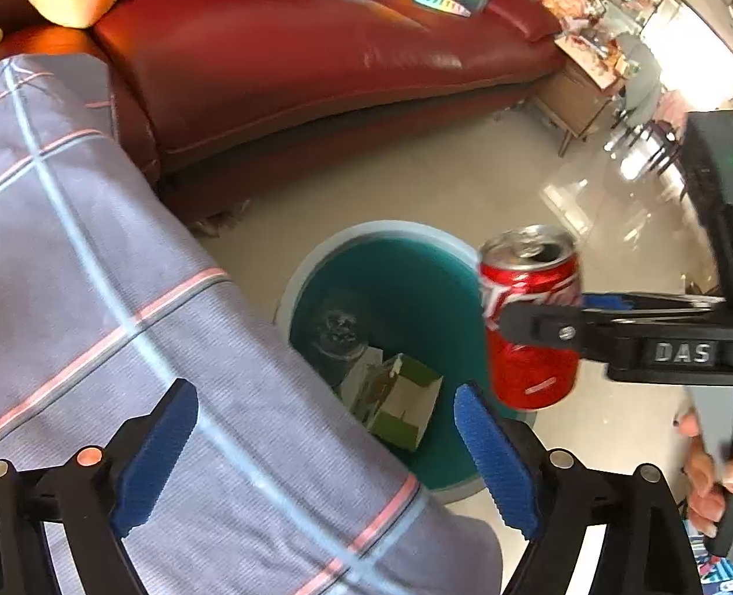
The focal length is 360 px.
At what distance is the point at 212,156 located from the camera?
0.463 metres

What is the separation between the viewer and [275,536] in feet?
0.415

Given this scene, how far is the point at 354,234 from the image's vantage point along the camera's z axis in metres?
0.288

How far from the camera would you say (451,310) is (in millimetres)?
370

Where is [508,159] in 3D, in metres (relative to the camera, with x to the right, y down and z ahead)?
(0.593, -0.555, 1.308)

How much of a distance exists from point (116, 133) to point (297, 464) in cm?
37.5

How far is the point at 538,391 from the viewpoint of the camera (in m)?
0.176

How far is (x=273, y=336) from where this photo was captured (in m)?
0.175

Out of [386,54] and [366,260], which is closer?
[366,260]

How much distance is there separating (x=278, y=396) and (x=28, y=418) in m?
0.126

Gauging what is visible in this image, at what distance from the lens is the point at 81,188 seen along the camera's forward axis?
15.9 centimetres

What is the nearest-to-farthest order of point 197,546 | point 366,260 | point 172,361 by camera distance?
point 197,546 → point 172,361 → point 366,260

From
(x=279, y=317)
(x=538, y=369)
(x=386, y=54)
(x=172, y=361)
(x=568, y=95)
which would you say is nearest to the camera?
(x=172, y=361)

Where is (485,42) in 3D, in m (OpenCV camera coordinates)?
(0.382, -0.753, 0.831)

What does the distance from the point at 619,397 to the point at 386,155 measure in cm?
111.0

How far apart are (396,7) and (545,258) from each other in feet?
3.111

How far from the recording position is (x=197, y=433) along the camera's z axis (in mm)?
135

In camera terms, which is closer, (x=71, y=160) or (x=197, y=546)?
(x=197, y=546)

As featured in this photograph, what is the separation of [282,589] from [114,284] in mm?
168

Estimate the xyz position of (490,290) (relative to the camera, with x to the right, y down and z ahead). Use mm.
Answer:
(62, -3, 170)

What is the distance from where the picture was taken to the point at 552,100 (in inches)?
54.93

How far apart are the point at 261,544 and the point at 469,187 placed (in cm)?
115.7
